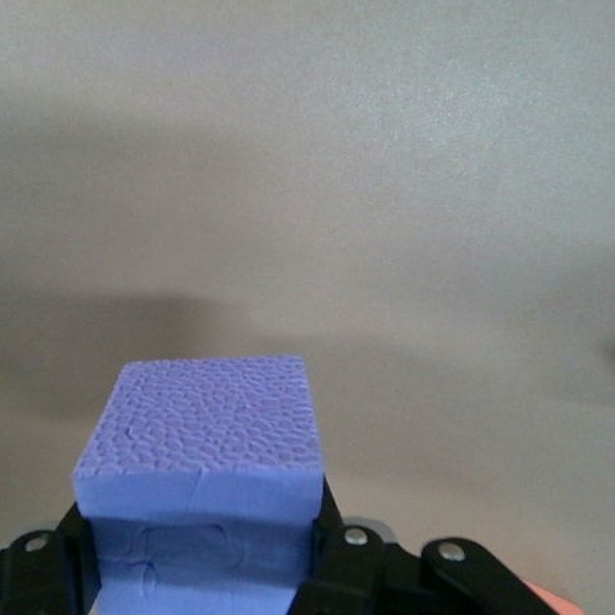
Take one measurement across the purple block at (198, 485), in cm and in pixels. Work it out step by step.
True size ≈ 5.7 cm
Opposite edges: (74, 485), (321, 485)
Size in pixels = 321 − 74 = 247 px
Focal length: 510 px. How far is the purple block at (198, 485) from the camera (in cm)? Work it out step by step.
Depth = focal length × true size / size in pixels = 510 × 5.7 / 247 = 11.8 cm
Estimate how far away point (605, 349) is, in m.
0.254
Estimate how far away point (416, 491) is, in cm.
28.1
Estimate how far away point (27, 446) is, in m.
0.273
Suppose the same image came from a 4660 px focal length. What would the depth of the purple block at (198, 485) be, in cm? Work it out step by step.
Depth = focal length × true size / size in pixels = 4660 × 5.7 / 247 = 107.5 cm
